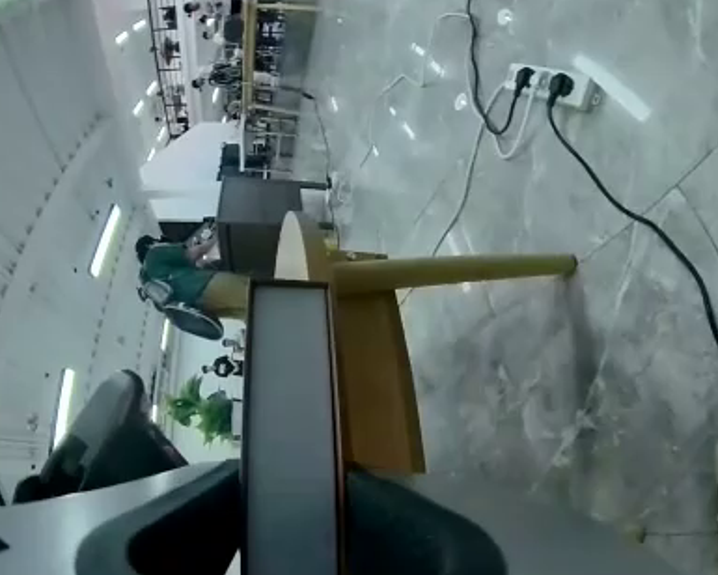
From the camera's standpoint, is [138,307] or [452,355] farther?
[138,307]

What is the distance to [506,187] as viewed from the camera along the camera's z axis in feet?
1.85

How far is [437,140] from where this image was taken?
0.80 meters

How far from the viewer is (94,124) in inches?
96.70

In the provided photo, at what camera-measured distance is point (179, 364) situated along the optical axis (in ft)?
14.52

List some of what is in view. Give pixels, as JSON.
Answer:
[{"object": "book", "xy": [289, 383]}]

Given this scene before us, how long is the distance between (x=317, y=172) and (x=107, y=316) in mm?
3743

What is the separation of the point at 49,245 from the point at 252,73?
2.93 m

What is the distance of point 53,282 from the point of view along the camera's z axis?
194.1 centimetres

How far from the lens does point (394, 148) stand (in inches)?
41.54

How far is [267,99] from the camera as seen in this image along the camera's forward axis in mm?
3440

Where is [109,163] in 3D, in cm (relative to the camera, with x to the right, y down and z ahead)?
(-351.9, -199.3, 295.8)

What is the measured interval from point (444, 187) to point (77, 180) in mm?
4011

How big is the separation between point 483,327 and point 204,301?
1556 millimetres

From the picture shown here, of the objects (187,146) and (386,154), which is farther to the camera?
(187,146)

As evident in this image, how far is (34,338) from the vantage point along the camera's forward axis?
159.4 centimetres

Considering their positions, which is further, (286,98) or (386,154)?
(286,98)

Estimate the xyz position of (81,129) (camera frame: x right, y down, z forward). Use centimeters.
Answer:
(-326.5, -214.8, 220.6)
